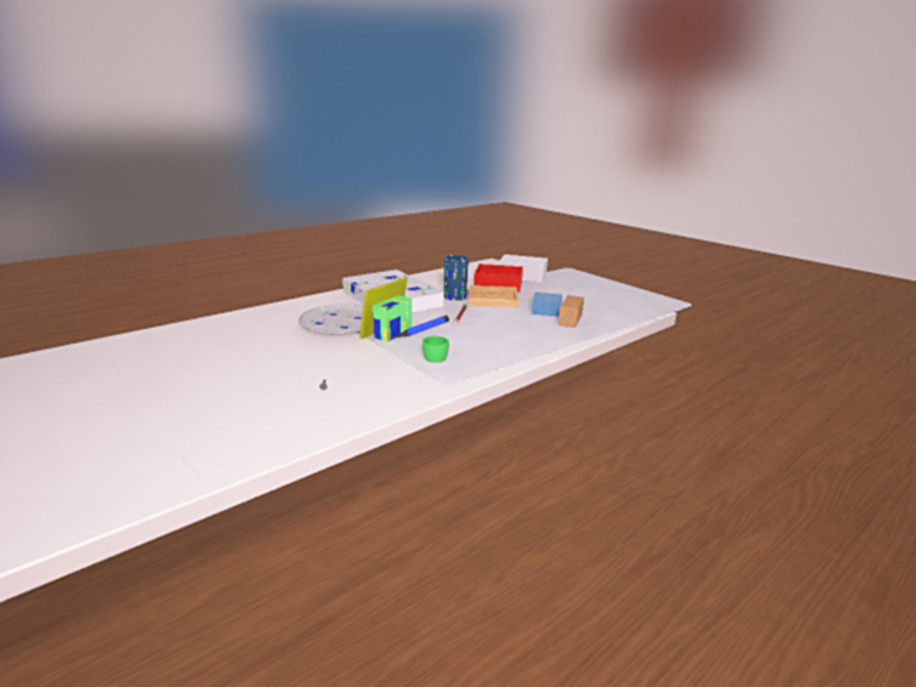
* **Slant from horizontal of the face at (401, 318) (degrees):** 90 degrees
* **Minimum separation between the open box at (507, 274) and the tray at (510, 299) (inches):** 0.5 in
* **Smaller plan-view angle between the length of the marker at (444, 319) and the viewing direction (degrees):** 41 degrees
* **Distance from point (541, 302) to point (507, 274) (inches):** 9.6 in
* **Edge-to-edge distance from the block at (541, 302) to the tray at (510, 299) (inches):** 1.2 in
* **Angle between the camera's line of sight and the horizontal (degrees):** 23 degrees
